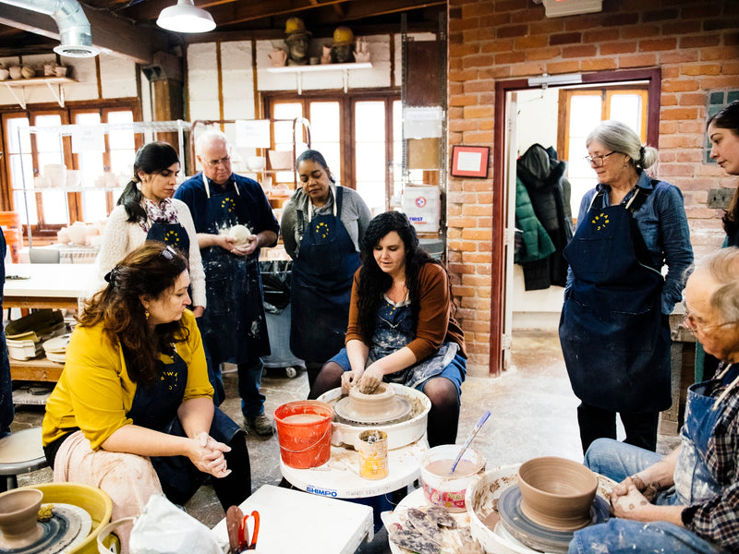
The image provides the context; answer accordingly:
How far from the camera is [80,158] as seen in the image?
27.5 feet

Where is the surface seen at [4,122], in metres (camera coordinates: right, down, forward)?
(-5.69, -2.41, 8.68)

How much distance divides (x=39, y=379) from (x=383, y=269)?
109 inches

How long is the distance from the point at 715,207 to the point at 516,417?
1.94 metres

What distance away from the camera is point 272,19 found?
7.54 m

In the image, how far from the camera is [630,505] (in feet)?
4.84

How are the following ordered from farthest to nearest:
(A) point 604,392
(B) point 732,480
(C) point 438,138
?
(C) point 438,138 → (A) point 604,392 → (B) point 732,480

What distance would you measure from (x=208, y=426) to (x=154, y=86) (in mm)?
6797

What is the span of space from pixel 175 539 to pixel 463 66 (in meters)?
3.96

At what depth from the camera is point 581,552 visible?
1289mm

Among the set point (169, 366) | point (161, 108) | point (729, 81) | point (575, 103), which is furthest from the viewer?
point (161, 108)

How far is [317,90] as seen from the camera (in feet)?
24.5

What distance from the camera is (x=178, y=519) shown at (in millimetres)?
1238

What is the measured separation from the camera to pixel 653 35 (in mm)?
3743

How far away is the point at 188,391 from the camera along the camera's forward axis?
220 cm

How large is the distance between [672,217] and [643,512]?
139 centimetres

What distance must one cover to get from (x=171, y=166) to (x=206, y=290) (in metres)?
0.85

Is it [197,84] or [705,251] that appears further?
[197,84]

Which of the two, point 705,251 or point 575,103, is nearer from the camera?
point 705,251

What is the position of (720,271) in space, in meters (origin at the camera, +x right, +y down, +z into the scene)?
(0.87, -0.01, 1.38)

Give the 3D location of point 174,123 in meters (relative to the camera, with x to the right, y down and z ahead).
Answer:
(-1.91, -1.50, 5.44)

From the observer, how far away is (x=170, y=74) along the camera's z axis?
754cm

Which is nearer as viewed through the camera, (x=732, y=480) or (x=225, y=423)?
(x=732, y=480)
